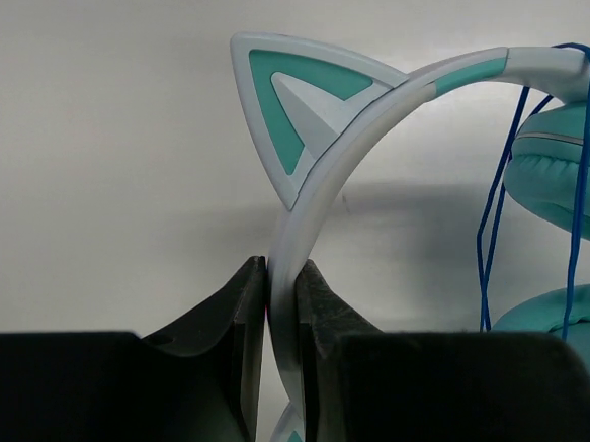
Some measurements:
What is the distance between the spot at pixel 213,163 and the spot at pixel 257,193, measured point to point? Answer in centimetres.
3.6 cm

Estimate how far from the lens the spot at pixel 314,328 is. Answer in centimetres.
8.1 cm

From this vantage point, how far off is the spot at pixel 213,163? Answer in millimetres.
261 mm

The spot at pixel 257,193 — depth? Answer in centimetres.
25.9 cm

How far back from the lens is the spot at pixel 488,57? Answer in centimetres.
11.5 cm

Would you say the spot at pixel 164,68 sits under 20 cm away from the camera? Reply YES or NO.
NO

